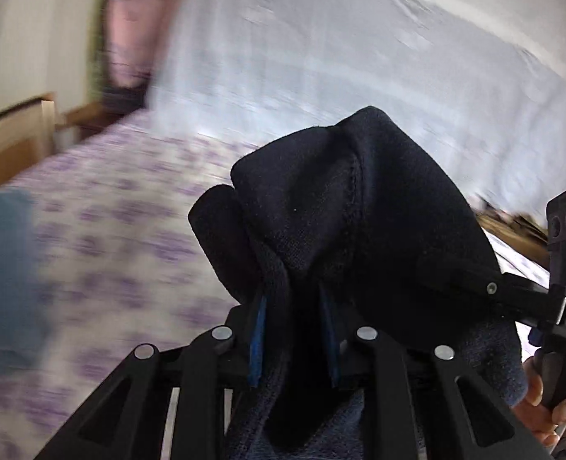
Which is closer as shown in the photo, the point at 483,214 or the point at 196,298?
the point at 196,298

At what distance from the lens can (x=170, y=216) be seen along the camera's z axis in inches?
15.01

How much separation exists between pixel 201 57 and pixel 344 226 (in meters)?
0.76

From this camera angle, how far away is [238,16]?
53.9cm

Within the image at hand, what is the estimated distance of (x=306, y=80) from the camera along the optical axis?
630 mm

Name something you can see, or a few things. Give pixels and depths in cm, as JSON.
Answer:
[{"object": "dark garment", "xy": [339, 216], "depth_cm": 12.0}, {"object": "bed", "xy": [111, 240], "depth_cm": 30.7}]

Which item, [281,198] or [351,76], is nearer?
[281,198]

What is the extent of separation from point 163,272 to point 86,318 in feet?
0.39

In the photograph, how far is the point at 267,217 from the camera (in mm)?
113

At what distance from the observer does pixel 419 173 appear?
0.13 metres

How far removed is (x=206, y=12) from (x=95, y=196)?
626 millimetres

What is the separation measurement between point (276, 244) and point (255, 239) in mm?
12

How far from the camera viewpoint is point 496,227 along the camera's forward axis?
64.4cm

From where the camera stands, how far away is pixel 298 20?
0.53 meters

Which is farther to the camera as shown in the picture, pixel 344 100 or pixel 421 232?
pixel 344 100

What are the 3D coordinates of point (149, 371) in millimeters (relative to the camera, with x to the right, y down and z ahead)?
(-39, 41, 59)

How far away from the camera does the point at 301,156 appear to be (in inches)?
5.24

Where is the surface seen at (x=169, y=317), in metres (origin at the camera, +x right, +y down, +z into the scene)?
(-0.125, 0.096, 0.249)
